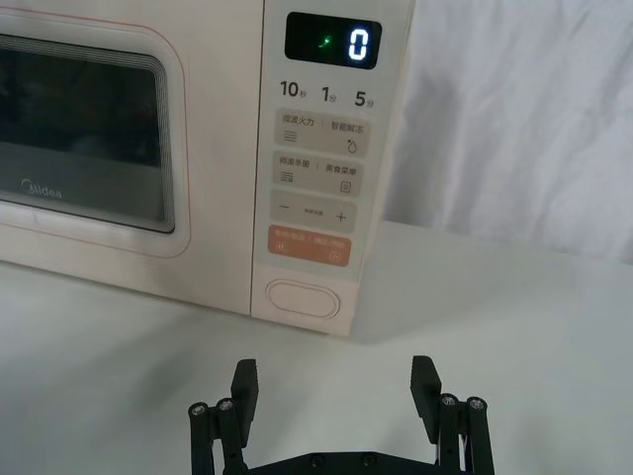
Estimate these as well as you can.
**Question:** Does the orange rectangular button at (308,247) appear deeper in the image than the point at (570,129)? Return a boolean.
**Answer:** false

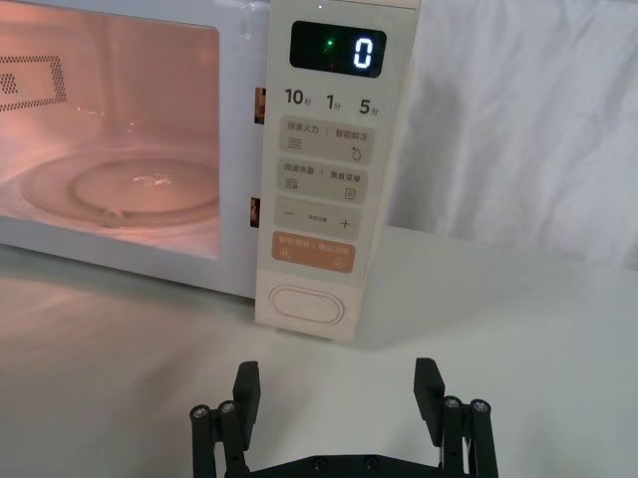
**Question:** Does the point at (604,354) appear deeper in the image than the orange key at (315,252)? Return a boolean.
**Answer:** true

